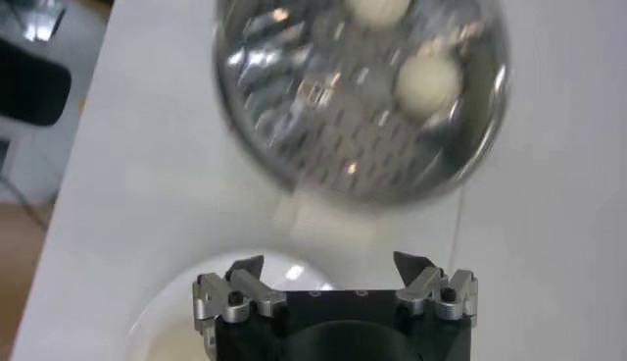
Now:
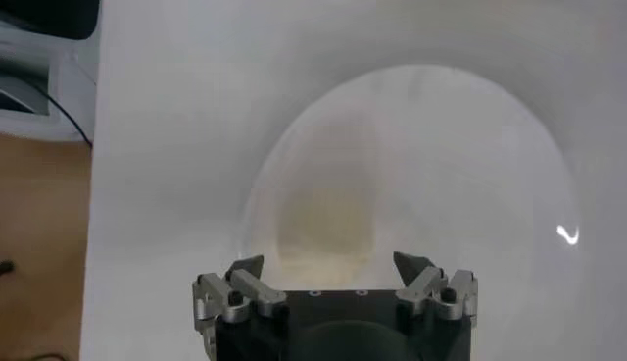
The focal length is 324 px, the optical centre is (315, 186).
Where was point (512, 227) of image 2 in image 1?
hidden
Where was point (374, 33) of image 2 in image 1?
[239, 214]
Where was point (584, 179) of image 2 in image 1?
hidden
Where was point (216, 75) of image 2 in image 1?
[129, 234]
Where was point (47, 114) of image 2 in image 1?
out of view
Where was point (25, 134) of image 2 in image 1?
out of view
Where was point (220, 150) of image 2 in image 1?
[124, 282]
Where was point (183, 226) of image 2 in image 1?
[89, 331]
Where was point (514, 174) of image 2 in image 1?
hidden
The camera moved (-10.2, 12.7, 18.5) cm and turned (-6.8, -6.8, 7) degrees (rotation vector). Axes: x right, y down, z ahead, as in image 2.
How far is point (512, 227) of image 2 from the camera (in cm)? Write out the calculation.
Same point in image 1: hidden, so can't triangulate
Depth by eye: about 30.7 cm
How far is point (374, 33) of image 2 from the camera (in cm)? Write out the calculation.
Same point in image 1: (239, 214)
Lens distortion: small
Without the rotation = (239, 214) rotated by (6.8, 6.8, -7) degrees = (280, 182)
Disparity in y = 182 - 33 = 149 px
Pixels from centre = 182 - 186 = -4 px
Depth = (focal length * move down - pixels from centre * move ahead) / disparity = (324 * 12.7 - (-4) * 18.5) / 149 = (4114.8 - (-74)) / 149 = 4188.8 / 149 = 28.1 cm
